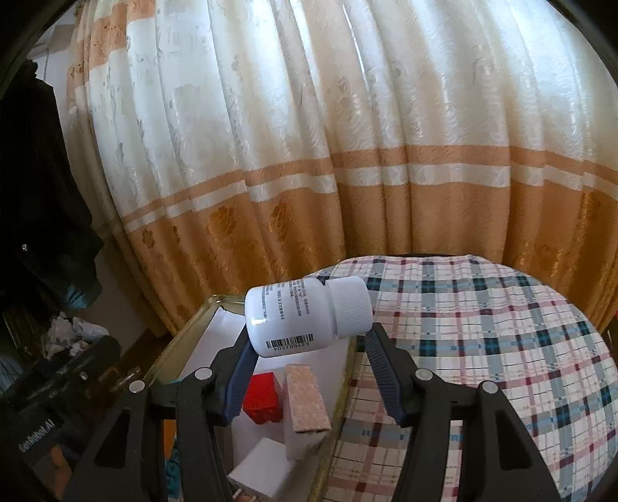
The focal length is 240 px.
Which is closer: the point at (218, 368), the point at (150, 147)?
the point at (218, 368)
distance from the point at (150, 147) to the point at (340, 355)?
69.0 cm
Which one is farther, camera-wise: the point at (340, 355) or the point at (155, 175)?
the point at (155, 175)
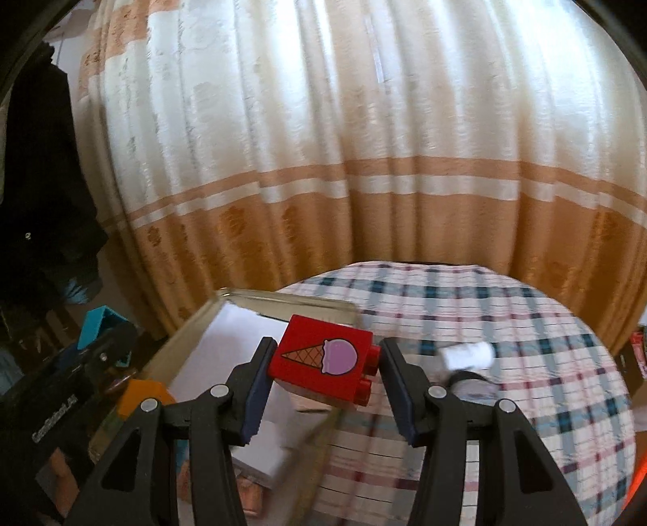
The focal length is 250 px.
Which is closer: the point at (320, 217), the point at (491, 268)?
the point at (491, 268)
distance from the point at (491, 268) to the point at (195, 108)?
72.2 cm
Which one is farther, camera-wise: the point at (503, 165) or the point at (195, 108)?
the point at (195, 108)
